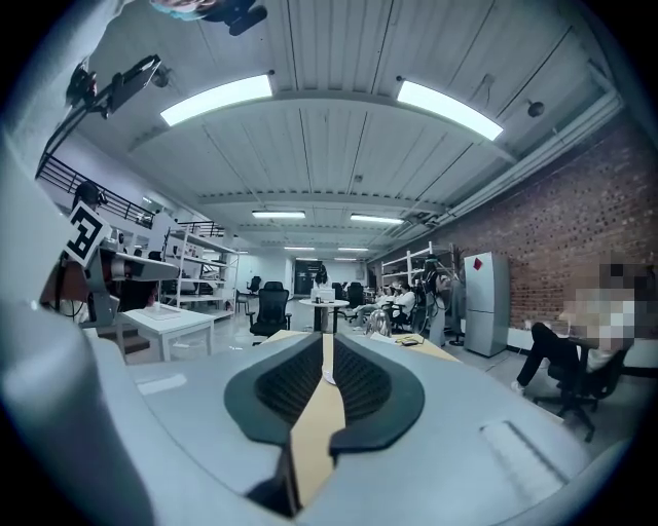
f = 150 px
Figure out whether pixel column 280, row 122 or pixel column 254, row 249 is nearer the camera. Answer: pixel column 280, row 122
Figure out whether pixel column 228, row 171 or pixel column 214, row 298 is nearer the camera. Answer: pixel column 228, row 171
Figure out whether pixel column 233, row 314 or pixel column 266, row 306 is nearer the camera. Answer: pixel column 266, row 306
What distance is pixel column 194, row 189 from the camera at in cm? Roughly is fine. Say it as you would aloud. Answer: two hundred forty-nine centimetres
